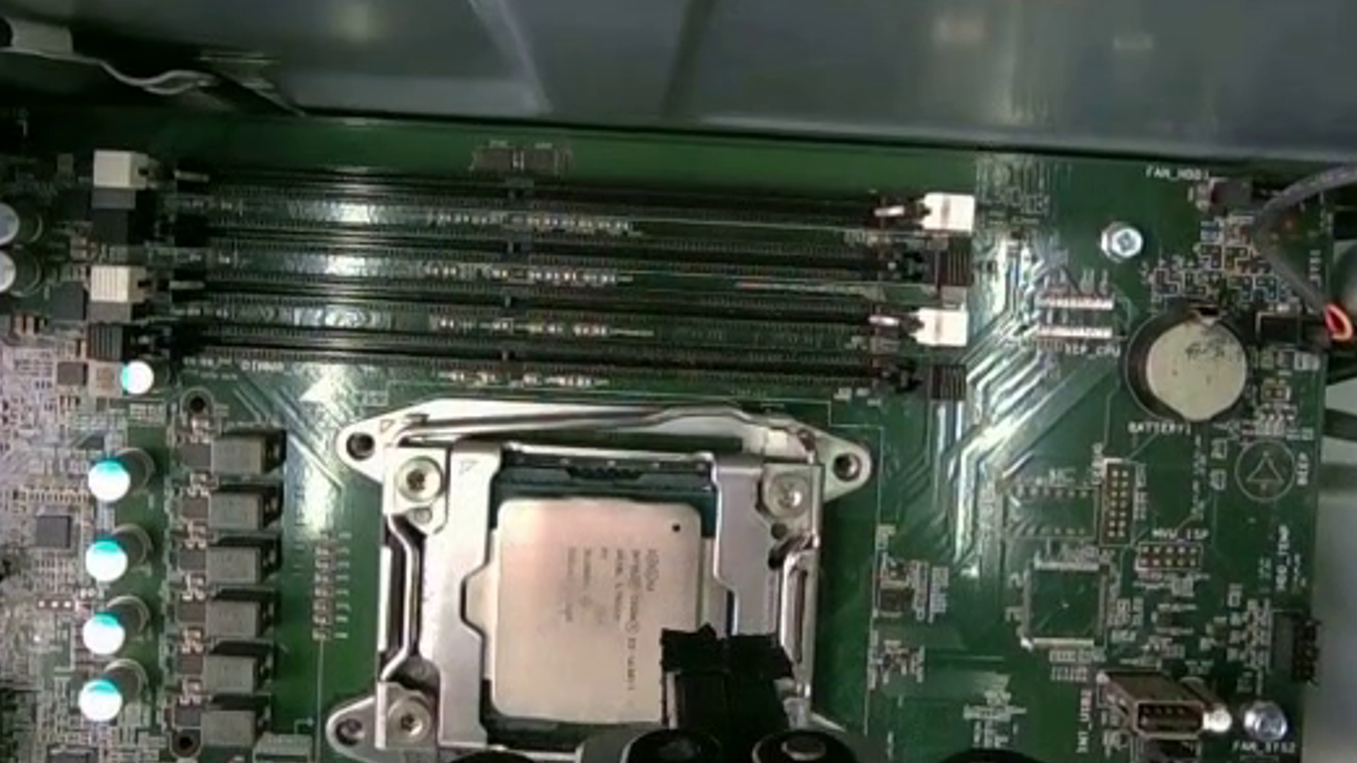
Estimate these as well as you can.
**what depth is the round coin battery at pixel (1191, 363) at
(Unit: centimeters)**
19.8 cm

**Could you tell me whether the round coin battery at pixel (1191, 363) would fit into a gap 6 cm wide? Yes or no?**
yes

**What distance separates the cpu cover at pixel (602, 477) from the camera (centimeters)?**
19.7 cm

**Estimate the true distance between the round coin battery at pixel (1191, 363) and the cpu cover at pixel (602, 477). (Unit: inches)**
4.6 in

